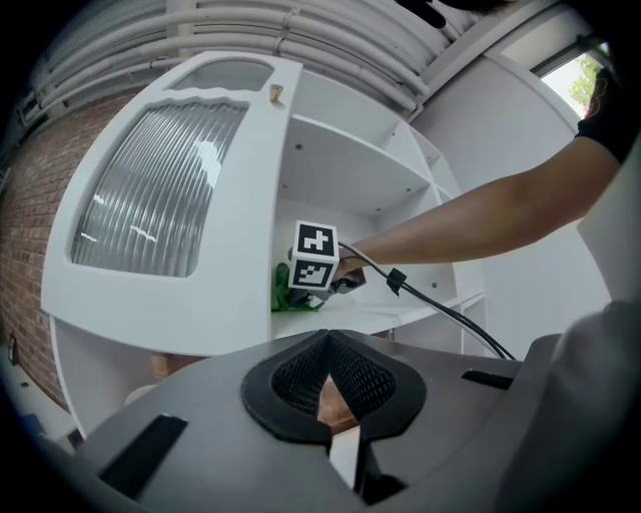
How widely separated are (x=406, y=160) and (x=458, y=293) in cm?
43.5

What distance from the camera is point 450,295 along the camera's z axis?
29.7 centimetres

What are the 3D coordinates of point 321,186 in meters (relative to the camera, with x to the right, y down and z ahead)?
(-0.006, -0.183, 0.379)

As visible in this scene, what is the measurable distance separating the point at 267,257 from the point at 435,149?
0.84 metres

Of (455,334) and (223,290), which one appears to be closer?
(223,290)

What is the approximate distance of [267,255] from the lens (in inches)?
4.78

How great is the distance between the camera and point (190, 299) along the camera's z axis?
9.1cm

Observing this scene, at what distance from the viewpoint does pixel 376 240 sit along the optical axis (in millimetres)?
224

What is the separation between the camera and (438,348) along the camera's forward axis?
1.008 ft

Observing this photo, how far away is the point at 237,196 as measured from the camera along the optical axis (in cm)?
12.2

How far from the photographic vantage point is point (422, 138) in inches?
18.68

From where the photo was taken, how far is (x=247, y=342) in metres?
0.10

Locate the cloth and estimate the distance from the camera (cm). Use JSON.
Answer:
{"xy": [283, 291], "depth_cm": 30.3}

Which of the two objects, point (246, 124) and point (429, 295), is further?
point (429, 295)

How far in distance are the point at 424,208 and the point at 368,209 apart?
18.5 cm

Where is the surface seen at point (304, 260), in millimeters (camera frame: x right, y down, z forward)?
(-23, 5, 187)

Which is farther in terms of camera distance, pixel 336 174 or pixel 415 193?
pixel 415 193

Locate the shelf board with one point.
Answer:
(386, 315)

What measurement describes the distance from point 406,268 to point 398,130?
51.4 centimetres
